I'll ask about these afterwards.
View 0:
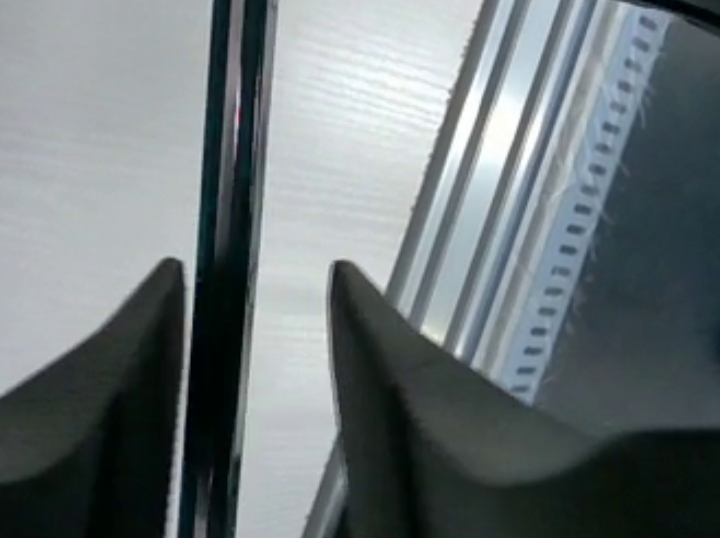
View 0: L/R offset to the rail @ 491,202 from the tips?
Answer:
right: 10.5 cm
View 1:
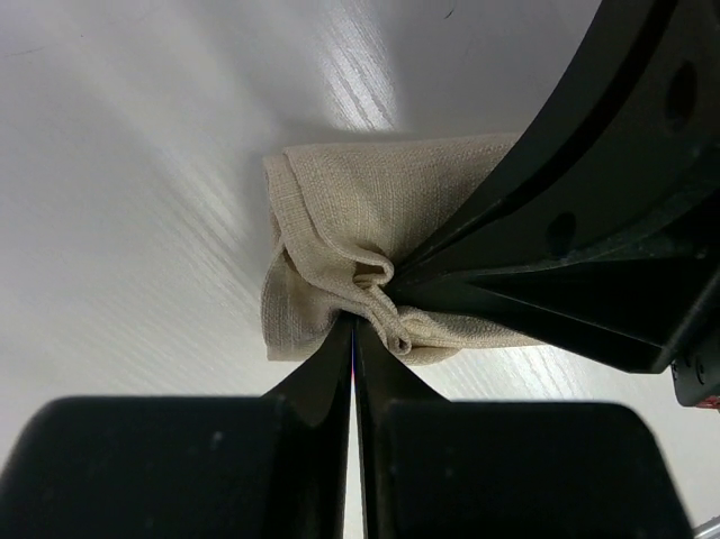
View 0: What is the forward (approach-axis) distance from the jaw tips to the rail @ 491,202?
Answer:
approx. 16.4 cm
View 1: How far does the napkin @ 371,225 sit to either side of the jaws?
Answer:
right: 0.7 cm
